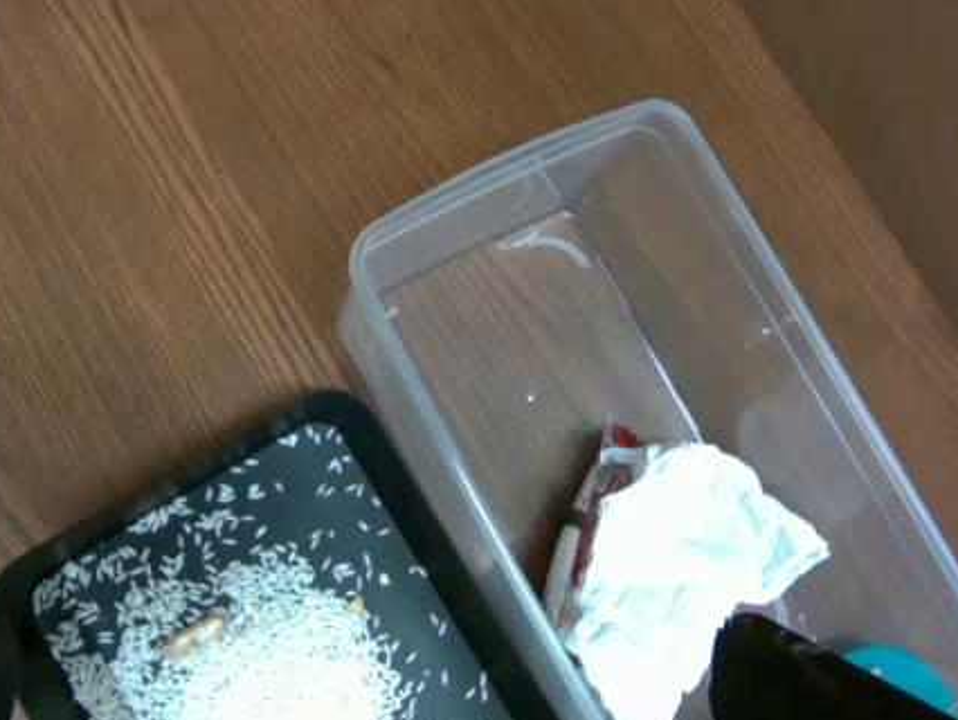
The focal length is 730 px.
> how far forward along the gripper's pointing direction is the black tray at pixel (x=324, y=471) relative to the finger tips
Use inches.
9.4 inches.
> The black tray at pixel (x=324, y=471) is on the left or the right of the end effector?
Left.
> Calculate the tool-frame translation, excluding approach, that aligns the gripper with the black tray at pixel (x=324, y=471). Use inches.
0.9 inches left, 5.0 inches down.
